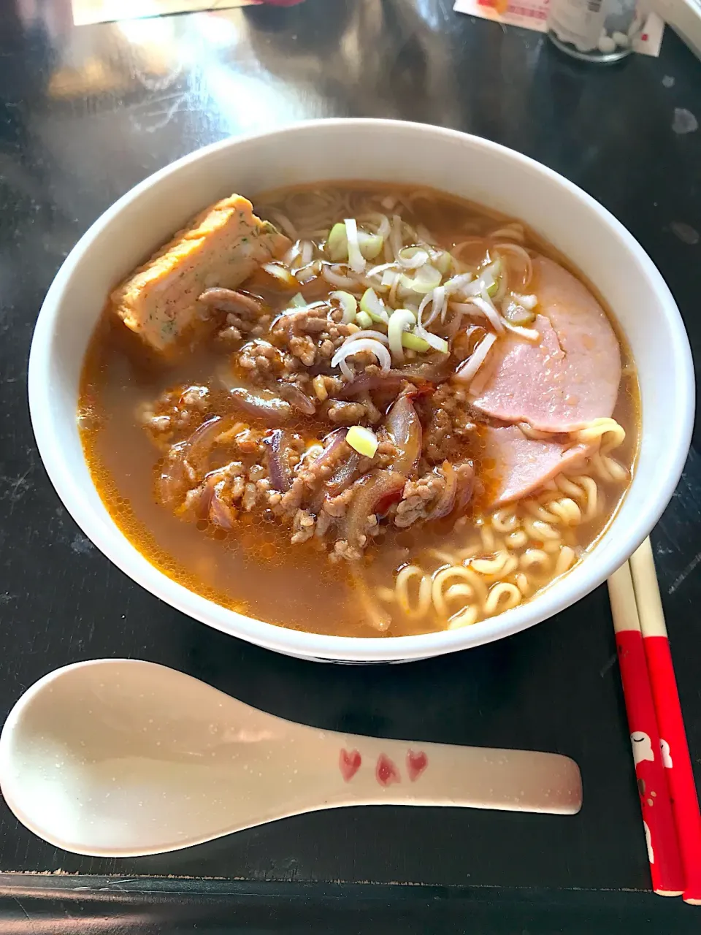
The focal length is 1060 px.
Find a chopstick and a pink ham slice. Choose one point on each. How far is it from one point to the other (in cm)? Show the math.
Chopstick: at (645, 738), depth ≈ 29.3 cm
Pink ham slice: at (554, 361), depth ≈ 33.1 cm
Offset in the image plane ≈ 11.0 cm
Depth offset = 33.1 − 29.3 = 3.8 cm
Total distance = √(offset in the image plane² + depth offset²) = √(11.0² + 3.8²) = 11.6 cm
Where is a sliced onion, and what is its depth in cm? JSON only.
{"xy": [404, 434], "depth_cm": 31.0}
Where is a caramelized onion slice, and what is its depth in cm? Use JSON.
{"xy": [190, 456], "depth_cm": 31.1}
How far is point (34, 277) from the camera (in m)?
0.366
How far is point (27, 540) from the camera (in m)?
0.319
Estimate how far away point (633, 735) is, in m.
0.294
